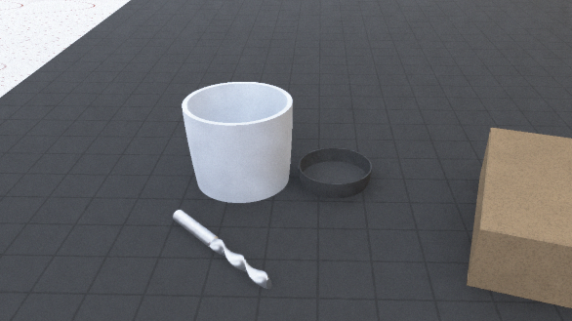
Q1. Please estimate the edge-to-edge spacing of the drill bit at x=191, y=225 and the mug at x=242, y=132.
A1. 1.1 inches

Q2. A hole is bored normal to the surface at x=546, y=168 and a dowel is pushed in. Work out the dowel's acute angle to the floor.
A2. 90 degrees

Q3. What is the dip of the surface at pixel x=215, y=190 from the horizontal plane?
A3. 85 degrees

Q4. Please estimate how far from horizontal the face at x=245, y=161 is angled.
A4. 87 degrees

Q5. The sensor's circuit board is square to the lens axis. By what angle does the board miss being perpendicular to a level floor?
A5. 29 degrees

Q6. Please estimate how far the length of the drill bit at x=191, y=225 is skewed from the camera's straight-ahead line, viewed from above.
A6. 42 degrees

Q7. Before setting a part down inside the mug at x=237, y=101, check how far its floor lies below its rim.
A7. 2.3 inches

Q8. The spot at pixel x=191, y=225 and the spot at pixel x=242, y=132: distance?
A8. 2.7 inches

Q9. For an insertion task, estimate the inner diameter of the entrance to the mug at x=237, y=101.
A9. 2.8 inches

